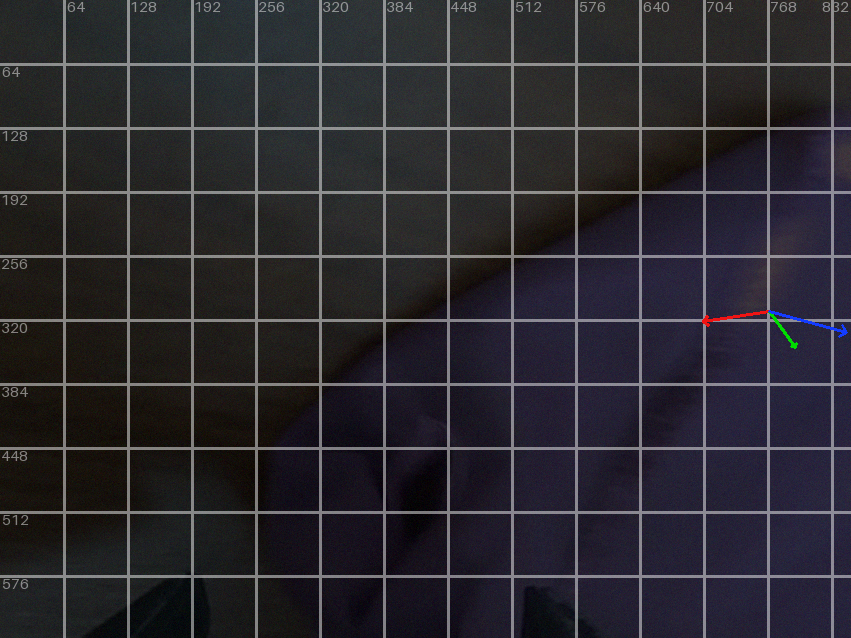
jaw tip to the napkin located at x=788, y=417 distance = 5.3in
